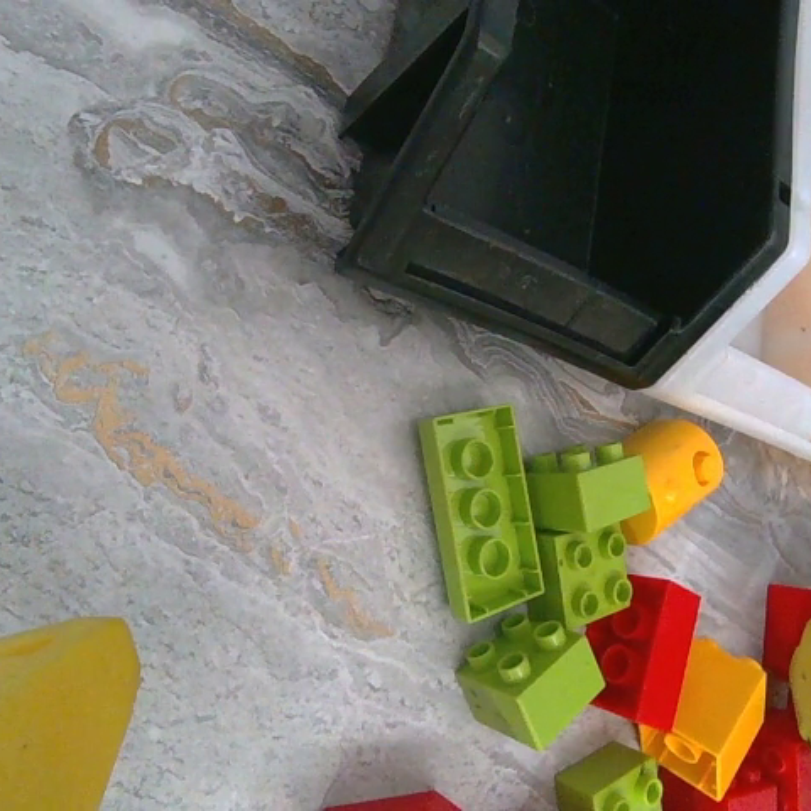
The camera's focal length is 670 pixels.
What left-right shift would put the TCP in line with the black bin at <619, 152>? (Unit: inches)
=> That's 2.4 in to the right.
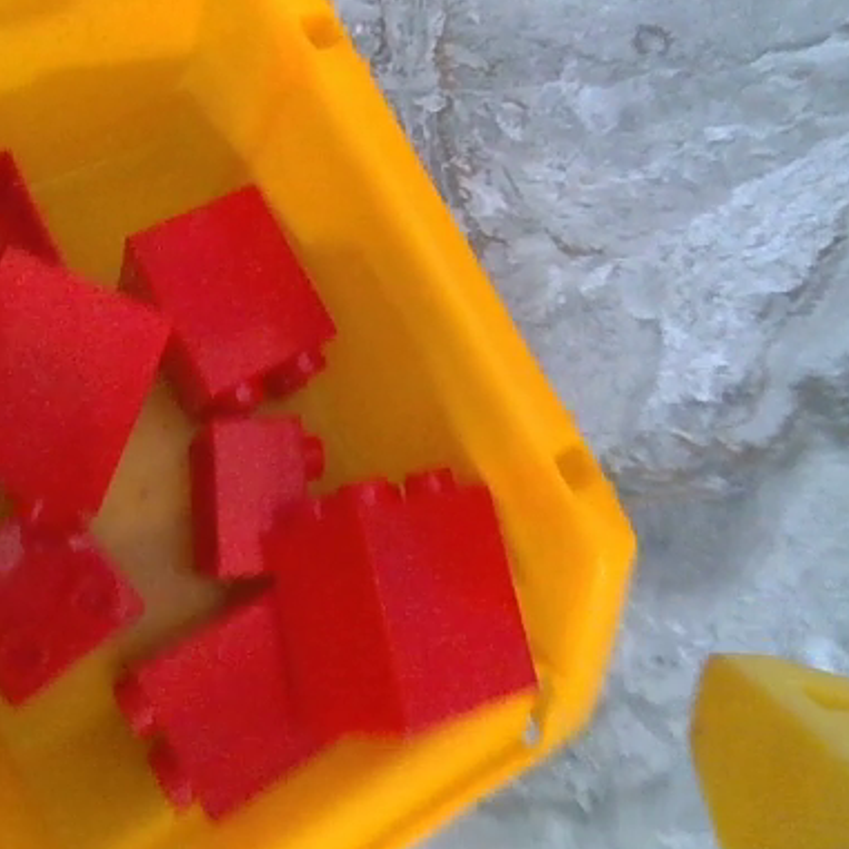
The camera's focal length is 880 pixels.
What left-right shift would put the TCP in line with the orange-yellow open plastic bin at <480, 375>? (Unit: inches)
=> That's 1.1 in to the right.
